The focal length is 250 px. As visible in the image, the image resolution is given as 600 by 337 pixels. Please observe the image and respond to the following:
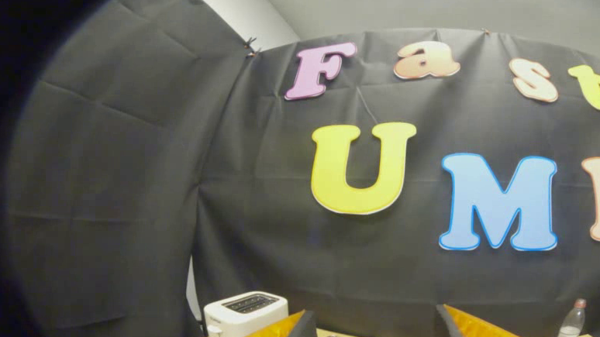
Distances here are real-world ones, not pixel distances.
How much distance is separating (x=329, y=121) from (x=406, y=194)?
1.339 feet

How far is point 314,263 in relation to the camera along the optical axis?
0.728 metres

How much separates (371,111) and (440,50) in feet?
1.426

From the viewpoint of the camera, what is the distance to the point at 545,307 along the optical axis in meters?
0.311

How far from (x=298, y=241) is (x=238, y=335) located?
41.0 cm

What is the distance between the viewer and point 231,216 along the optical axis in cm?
93.8

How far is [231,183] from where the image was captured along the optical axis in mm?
978

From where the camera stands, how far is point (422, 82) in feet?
2.510

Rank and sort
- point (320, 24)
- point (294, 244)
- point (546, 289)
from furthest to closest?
point (320, 24)
point (294, 244)
point (546, 289)

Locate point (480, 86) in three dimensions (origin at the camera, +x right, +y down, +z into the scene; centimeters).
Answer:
(58.7, -36.1, 65.3)

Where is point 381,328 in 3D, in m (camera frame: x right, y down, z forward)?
(0.210, 0.537, 0.559)

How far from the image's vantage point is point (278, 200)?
86.0cm

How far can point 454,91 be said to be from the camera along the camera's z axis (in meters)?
0.696

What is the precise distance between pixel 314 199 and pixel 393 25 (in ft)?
8.083

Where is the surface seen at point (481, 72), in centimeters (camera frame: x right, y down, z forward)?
(61.1, -44.1, 66.7)

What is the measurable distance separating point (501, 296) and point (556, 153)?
1.762 feet

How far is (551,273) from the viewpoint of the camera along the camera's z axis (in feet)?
1.123

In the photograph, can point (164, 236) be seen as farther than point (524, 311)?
Yes

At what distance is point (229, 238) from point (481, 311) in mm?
913

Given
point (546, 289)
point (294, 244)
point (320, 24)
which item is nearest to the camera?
point (546, 289)

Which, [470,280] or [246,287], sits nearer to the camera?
[470,280]

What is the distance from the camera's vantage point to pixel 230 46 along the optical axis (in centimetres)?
120.5
